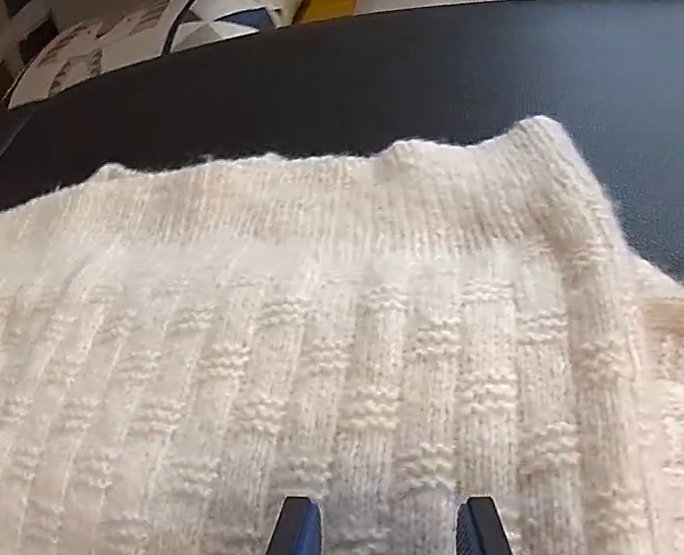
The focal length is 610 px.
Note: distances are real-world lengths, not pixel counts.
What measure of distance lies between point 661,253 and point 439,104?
0.153m

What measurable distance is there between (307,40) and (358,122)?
0.441ft

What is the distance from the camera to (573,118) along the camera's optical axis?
280 mm

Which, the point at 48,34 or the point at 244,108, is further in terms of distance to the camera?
the point at 48,34

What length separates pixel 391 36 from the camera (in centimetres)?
38.9

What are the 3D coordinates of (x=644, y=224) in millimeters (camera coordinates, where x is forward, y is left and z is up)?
(226, -123, 24)

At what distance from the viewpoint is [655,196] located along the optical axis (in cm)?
23.4

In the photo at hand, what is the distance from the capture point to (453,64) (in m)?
0.343

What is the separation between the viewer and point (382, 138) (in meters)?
0.314

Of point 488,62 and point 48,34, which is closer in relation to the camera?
point 488,62

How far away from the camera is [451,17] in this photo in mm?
384

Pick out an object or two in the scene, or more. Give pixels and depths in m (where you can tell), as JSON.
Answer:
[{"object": "patterned cushion", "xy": [163, 26], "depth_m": 0.772}, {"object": "cream knitted sweater", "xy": [201, 353]}]

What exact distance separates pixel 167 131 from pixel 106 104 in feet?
0.390

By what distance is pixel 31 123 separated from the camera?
530mm

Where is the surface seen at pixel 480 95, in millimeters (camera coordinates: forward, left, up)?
(314, -73, 100)

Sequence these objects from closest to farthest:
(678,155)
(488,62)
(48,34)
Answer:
(678,155) → (488,62) → (48,34)

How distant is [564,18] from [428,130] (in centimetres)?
13.8

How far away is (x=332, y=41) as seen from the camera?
1.345ft
